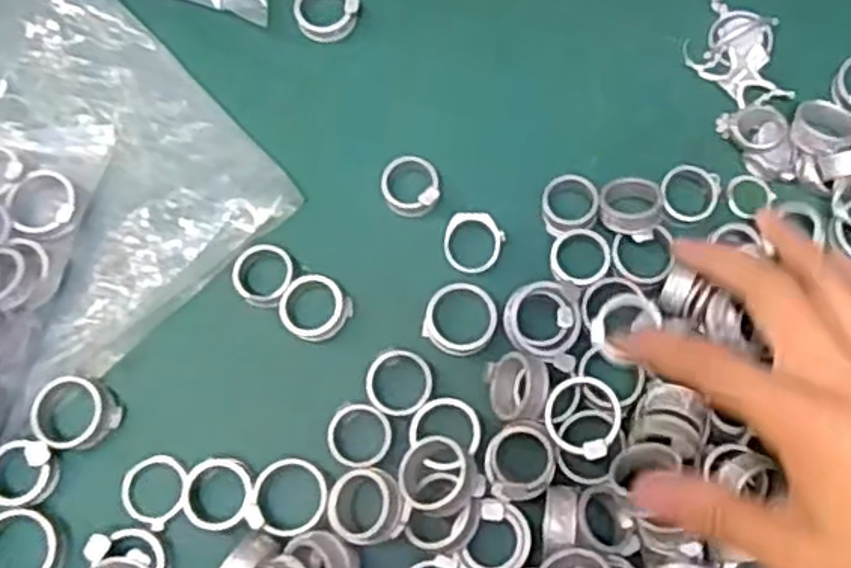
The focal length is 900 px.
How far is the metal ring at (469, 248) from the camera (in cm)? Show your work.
Edge pixels: (474, 211), (474, 275)
Physical size ~ 2.5 cm
Size in pixels = 275 - 211 = 64 px
Depth = focal length * physical size / size in pixels = 900 * 2.5 / 64 = 35.2 cm
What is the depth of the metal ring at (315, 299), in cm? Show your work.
Edge pixels: (276, 308), (352, 308)
Physical size ~ 2.8 cm
Size in pixels = 352 - 276 = 76 px
Depth = focal length * physical size / size in pixels = 900 * 2.8 / 76 = 33.2 cm
